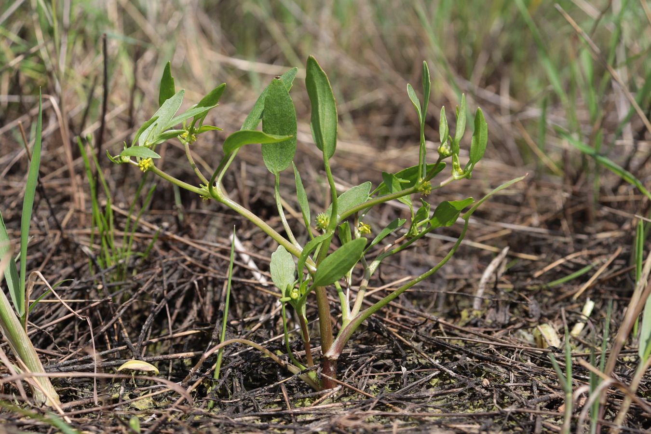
Could you estimate how far the yellow withered leaf located at (139,366) is from the camera? Use inches. 8.1
Work out how far the green plant located at (333,219) is from the camera's viewpoint. Use inches. 7.5
Say the depth of the green grass blade located at (27,210). Use inches. 7.6
need distance the green leaf located at (321,108) to the green grass blade located at (27,210)
Use inches. 3.5
Point (43,242) and the green leaf located at (321,108): which is further from the camera? point (43,242)
what is the distance from camera to point (591,321) minus the distance to point (23,351)
Use inches. 2.6
Depth of the green stem located at (386,301) from the viewer? Use inches. 7.8
How far back from the lens is point (4,317)? Use inches. 7.4
